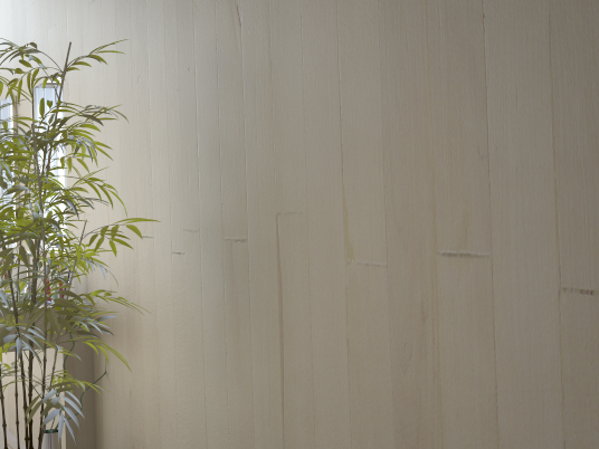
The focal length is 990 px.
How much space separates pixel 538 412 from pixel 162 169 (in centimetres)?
198

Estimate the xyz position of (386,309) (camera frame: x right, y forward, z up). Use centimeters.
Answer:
(19, 225, -19)

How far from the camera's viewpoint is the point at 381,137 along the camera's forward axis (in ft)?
7.33

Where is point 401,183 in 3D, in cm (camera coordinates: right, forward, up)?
(22, 217, 9)

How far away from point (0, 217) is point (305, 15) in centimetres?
121

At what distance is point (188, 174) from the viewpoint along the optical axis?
327cm

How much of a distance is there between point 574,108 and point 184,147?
1.81m

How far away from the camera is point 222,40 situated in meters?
2.98

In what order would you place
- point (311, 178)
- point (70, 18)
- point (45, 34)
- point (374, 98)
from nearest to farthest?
point (374, 98) → point (311, 178) → point (70, 18) → point (45, 34)

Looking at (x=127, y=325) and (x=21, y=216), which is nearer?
(x=21, y=216)

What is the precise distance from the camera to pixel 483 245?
1.93m

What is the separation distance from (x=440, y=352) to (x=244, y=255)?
3.18 feet

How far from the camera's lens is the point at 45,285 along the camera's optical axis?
9.99ft

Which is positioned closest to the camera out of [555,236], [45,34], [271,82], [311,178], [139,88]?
[555,236]

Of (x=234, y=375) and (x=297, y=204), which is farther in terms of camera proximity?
(x=234, y=375)

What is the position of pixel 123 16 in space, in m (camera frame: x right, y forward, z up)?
(-0.69, 3.81, 0.81)

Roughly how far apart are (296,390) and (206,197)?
0.78 m

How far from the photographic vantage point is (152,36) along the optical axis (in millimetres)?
3529

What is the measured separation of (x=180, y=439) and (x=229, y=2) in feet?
4.94

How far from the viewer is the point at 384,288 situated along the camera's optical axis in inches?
88.5

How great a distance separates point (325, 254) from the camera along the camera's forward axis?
97.6 inches

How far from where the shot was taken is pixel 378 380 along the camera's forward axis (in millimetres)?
2289

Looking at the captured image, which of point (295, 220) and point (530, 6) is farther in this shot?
point (295, 220)
